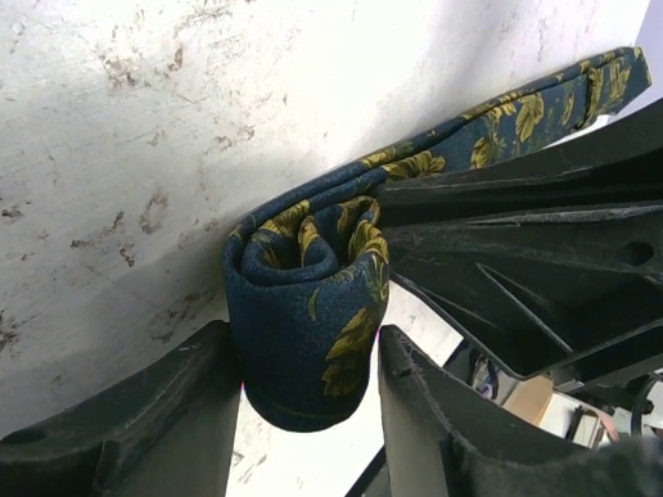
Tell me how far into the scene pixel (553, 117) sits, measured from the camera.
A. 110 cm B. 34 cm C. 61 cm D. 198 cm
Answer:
B. 34 cm
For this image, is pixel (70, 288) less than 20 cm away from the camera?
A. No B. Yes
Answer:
B. Yes
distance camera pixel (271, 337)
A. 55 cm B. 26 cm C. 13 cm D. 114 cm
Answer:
C. 13 cm
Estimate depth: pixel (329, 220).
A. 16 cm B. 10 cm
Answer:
A. 16 cm
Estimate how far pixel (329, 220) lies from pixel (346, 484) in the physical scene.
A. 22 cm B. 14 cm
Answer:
A. 22 cm
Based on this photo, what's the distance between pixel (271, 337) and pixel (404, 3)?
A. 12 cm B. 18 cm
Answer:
A. 12 cm
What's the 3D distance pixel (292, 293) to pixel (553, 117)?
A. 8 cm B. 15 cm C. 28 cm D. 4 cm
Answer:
C. 28 cm
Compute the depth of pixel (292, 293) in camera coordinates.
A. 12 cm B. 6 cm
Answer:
A. 12 cm
